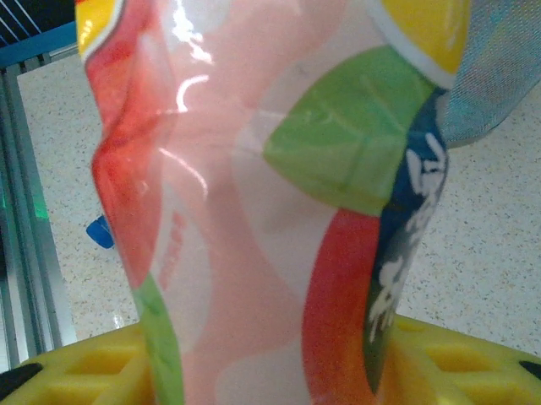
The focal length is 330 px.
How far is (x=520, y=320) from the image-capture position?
0.295 metres

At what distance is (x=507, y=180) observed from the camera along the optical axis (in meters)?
0.357

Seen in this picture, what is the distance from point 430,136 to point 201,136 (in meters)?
0.040

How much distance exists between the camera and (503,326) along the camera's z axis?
0.294 metres

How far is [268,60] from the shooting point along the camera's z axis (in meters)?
0.051

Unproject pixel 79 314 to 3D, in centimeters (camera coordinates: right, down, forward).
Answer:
(-19.1, 10.8, 32.5)

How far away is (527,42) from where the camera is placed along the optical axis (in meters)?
0.242

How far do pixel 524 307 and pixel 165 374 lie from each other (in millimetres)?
352

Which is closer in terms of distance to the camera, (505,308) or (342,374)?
(342,374)

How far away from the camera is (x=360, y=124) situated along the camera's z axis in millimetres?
54

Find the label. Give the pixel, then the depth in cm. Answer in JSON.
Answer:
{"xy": [254, 169], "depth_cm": 5.1}

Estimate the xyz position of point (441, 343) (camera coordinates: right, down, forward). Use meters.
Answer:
(0.036, 0.029, 0.070)

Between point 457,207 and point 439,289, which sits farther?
point 457,207

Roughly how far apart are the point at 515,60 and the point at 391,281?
0.291 m

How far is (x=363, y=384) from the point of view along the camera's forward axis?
63 millimetres

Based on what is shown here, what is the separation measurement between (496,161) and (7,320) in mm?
544

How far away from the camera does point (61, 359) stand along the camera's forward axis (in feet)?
0.212

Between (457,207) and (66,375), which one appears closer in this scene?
(66,375)
